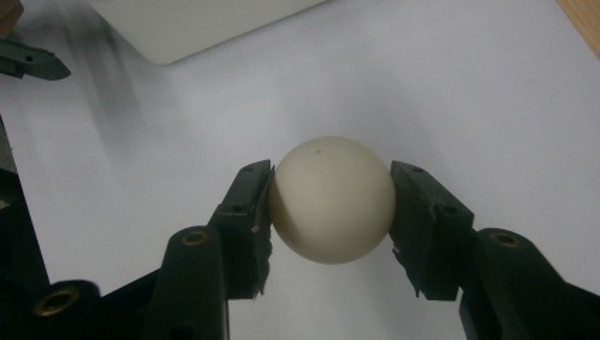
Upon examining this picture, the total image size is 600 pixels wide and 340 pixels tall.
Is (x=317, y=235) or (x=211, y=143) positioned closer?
(x=317, y=235)

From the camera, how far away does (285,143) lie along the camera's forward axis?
260 mm

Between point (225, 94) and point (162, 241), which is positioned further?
point (225, 94)

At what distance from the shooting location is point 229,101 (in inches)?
10.51

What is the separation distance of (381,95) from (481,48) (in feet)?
0.345

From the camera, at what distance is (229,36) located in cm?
26.3

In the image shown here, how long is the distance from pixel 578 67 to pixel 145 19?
362 millimetres

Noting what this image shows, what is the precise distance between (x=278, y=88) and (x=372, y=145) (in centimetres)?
9.6

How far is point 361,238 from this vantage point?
74mm

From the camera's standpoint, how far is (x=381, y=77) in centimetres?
27.2

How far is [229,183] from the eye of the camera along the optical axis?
254 millimetres

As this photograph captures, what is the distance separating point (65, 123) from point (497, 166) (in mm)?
370

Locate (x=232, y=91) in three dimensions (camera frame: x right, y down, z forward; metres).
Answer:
(-0.058, -0.068, 0.269)

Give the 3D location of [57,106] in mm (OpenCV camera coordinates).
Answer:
(-212, -55, 266)

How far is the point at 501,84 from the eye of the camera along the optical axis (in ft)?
0.891

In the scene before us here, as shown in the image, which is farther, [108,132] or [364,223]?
[108,132]

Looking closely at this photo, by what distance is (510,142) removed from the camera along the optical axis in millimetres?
262

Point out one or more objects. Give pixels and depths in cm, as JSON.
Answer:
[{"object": "cream ball", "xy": [333, 199], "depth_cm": 7.3}]
